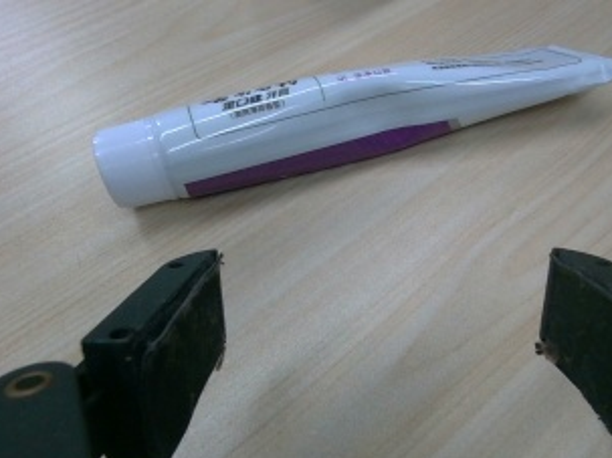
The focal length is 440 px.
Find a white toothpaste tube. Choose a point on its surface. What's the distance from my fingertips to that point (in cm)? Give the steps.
Where the fingertips would meet: at (386, 271), depth ≈ 11.4 cm
White toothpaste tube: at (346, 113), depth ≈ 15.2 cm
Ahead = object depth − fingertip depth = 15.2 − 11.4 = 3.8 cm
Right of the fingertips ≈ -1.1 cm
Down from the fingertips ≈ -5.2 cm
Straight-line distance = √(ahead² + right² + down²) = √(3.8² + (-1.1)² + (-5.2)²) = 6.5 cm
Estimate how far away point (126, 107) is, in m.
0.185
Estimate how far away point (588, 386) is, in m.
0.083
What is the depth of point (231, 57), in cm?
20.4
